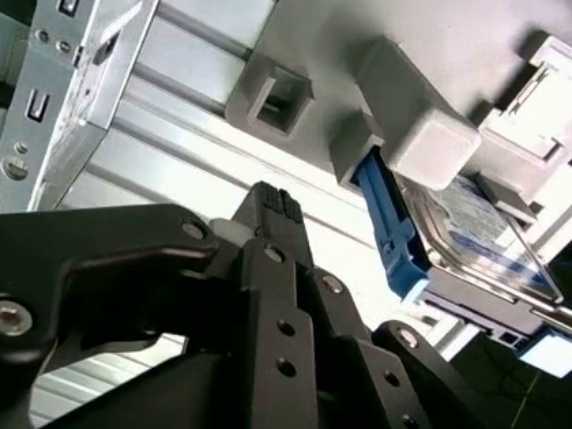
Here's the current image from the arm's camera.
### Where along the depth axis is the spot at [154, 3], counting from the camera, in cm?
It's roughly 31.5 centimetres from the lens.

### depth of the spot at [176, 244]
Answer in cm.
I'd say 10.6 centimetres.

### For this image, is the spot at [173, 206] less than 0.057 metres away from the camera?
no

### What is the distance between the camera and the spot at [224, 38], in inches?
Maybe 13.3 inches.

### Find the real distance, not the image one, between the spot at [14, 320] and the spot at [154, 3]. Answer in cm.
approx 28.6 centimetres

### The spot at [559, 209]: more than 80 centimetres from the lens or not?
no

